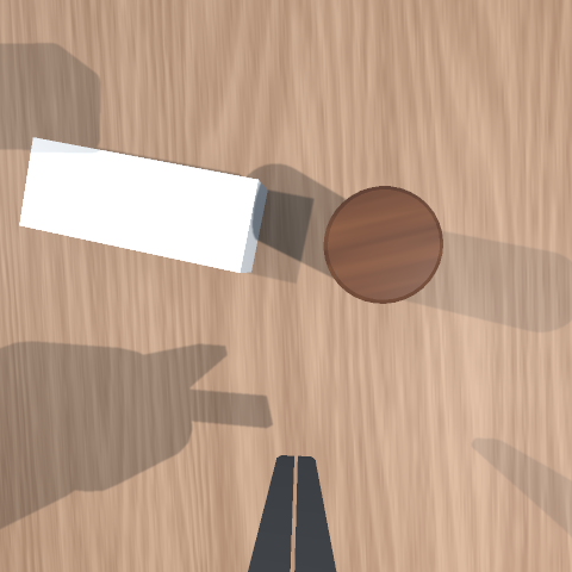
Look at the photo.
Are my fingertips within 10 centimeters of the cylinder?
yes
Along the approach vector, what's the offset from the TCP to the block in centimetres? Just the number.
8.8
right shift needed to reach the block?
no
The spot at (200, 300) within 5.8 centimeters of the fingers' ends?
no
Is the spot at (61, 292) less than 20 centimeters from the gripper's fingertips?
yes
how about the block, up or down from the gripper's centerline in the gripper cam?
up
